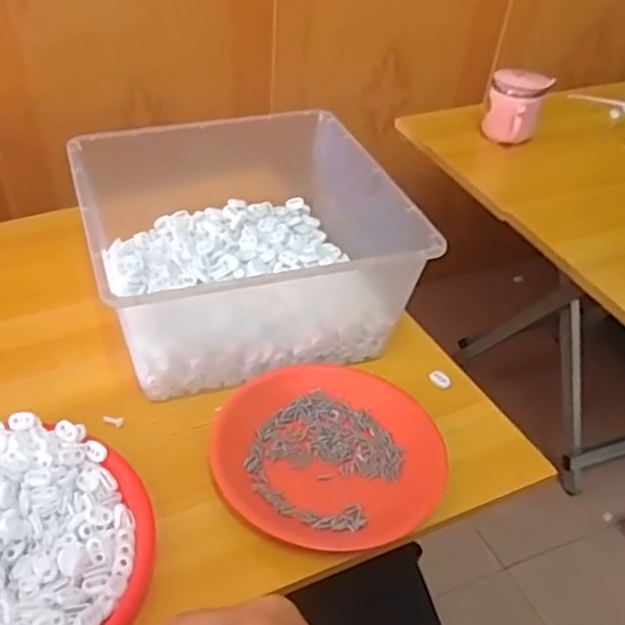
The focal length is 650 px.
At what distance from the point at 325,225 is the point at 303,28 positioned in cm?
40.6

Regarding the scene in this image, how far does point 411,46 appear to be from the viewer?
115.4cm

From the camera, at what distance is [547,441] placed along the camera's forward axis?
1264 millimetres

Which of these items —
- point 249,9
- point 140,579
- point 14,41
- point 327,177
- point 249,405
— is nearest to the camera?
point 140,579

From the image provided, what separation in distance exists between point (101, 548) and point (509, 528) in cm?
79.6

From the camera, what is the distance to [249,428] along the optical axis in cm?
57.7

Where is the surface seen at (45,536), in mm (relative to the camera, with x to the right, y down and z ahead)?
(-204, 171, 468)

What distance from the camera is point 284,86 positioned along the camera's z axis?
1086 millimetres

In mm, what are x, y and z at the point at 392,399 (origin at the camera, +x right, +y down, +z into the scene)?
(72, 83, 610)

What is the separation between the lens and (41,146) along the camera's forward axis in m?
0.948

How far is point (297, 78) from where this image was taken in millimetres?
1091

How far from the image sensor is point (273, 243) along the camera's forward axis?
745mm

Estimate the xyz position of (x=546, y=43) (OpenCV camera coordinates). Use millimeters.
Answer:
(424, -489, 1324)

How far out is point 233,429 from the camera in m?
0.562

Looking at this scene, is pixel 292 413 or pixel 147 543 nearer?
pixel 147 543

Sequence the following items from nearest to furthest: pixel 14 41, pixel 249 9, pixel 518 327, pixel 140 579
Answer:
pixel 140 579 < pixel 14 41 < pixel 249 9 < pixel 518 327

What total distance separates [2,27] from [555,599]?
116.2cm

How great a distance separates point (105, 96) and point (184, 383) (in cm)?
55.9

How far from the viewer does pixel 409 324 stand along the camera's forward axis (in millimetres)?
704

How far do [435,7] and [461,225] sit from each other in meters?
0.353

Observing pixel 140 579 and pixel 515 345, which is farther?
pixel 515 345

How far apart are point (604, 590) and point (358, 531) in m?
0.746

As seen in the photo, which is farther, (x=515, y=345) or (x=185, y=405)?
(x=515, y=345)
